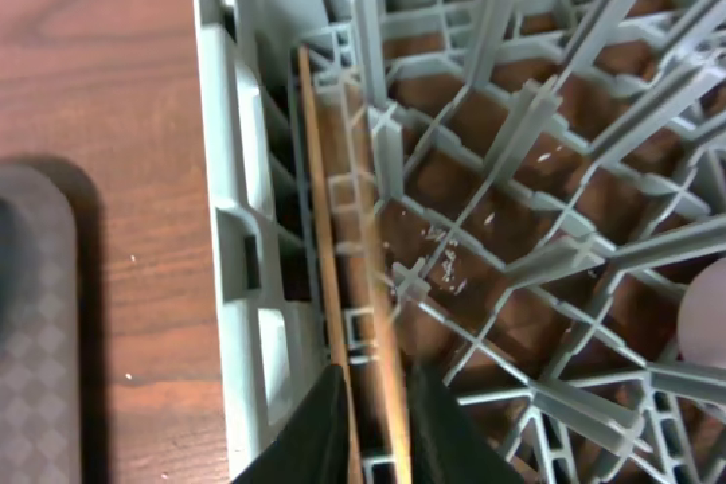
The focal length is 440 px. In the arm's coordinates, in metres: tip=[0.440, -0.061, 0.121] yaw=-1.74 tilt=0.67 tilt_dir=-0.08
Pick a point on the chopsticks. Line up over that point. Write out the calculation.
Chopsticks: at (323, 249)
Spot straight below the gripper: (387, 372)
Error right in the image ≈ -0.030 m
Error up in the image ≈ 0.057 m
Image right, in the arm's axes = (cos(yaw), sin(yaw)) = (cos(-1.74), sin(-1.74)) = (-0.168, -0.986)
Image up, in the arm's axes = (-sin(yaw), cos(yaw)) = (0.986, -0.168)
Move = error right × image right + error up × image up = -0.030 × (-0.168, -0.986) + 0.057 × (0.986, -0.168) = (0.061, 0.020) m
New position = tip + move = (0.440, -0.061) + (0.061, 0.020) = (0.501, -0.041) m
Distance to move = √(0.061² + 0.020²) = 0.064 m
Lined up before moving (within 0.02 m)? 0.064 ≥ 0.02, so no
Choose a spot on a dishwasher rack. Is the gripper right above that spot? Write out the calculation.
Dishwasher rack: at (233, 309)
Spot straight below the gripper: (387, 372)
Error right in the image ≈ -0.042 m
Error up in the image ≈ 0.022 m
Image right, in the arm's axes = (cos(yaw), sin(yaw)) = (cos(-1.74), sin(-1.74)) = (-0.168, -0.986)
Image up, in the arm's axes = (-sin(yaw), cos(yaw)) = (0.986, -0.168)
Move = error right × image right + error up × image up = -0.042 × (-0.168, -0.986) + 0.022 × (0.986, -0.168) = (0.029, 0.038) m
New position = tip + move = (0.440, -0.061) + (0.029, 0.038) = (0.469, -0.023) m
Distance to move = √(0.029² + 0.038²) = 0.048 m
Lined up (within 0.02 m)? 0.048 ≥ 0.02, so no
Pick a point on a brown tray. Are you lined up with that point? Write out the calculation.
Brown tray: at (11, 351)
Spot straight below the gripper: (387, 372)
Error right in the image ≈ -0.202 m
Error up in the image ≈ 0.007 m
Image right, in the arm's axes = (cos(yaw), sin(yaw)) = (cos(-1.74), sin(-1.74)) = (-0.168, -0.986)
Image up, in the arm's axes = (-sin(yaw), cos(yaw)) = (0.986, -0.168)
Move = error right × image right + error up × image up = -0.202 × (-0.168, -0.986) + 0.007 × (0.986, -0.168) = (0.041, 0.198) m
New position = tip + move = (0.440, -0.061) + (0.041, 0.198) = (0.481, 0.137) m
Distance to move = √(0.041² + 0.198²) = 0.202 m
Lined up (within 0.02 m)? 0.202 ≥ 0.02, so no
